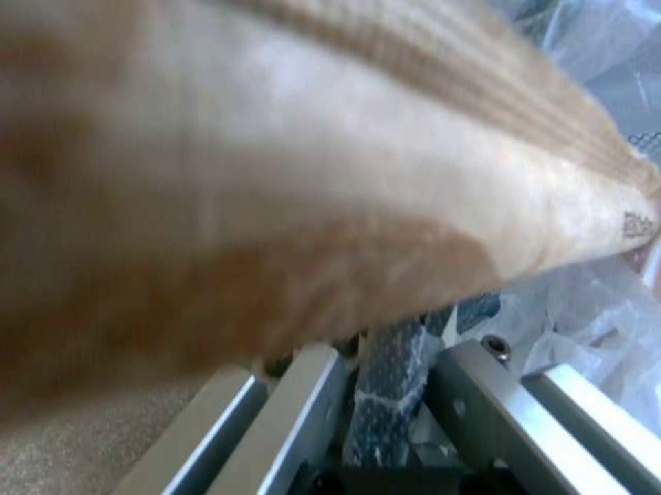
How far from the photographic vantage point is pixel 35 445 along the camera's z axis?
28.6 cm

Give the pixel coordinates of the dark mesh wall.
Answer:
(389, 406)

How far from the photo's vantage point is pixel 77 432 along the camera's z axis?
0.295 meters

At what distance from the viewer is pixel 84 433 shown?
0.296m
